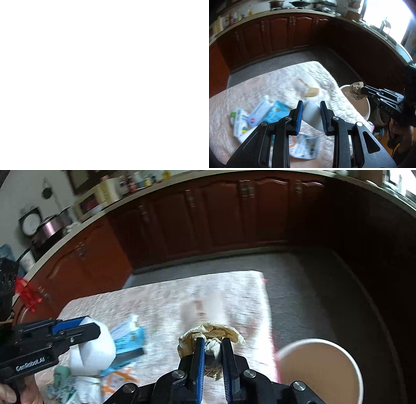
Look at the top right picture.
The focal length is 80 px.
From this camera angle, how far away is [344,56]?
1.32 metres

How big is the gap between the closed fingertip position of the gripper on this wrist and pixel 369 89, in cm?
13.5

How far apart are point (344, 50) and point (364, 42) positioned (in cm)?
44.8

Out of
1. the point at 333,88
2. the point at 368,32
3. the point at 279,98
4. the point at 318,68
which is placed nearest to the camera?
the point at 279,98

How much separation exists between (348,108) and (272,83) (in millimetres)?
327

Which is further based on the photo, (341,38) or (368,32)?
(341,38)

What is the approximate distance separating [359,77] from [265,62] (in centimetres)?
160.8

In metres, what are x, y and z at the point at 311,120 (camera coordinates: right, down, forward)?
(0.000, 0.055, 0.111)

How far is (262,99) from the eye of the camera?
9.45 inches

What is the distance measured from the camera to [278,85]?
30.8 centimetres

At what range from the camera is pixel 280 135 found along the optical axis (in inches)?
2.06

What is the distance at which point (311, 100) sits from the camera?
0.29 metres

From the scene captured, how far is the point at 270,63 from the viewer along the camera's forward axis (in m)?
1.12

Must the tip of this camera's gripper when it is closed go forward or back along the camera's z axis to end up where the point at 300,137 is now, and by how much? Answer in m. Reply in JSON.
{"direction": "forward", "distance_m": 0.058}

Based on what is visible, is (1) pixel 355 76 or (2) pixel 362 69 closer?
(2) pixel 362 69

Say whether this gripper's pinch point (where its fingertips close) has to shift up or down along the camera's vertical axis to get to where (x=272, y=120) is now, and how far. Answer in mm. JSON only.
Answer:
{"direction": "down", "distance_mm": 63}

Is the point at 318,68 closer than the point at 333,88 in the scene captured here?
No

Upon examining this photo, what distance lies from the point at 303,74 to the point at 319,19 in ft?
4.10

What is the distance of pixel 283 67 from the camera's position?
1.12m

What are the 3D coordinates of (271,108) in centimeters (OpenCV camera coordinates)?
(-12.8, 7.8, 22.2)

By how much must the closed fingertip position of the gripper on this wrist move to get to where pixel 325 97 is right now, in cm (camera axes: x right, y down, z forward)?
(5.2, 1.7, 17.1)

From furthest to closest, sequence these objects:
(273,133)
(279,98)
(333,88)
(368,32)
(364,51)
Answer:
(364,51) → (368,32) → (333,88) → (279,98) → (273,133)

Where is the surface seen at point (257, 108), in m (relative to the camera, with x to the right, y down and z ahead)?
(-0.187, 0.082, 0.218)

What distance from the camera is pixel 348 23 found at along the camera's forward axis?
91.3cm

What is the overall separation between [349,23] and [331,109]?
1.36 metres

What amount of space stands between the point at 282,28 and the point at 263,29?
0.29 meters

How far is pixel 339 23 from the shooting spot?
106.3cm
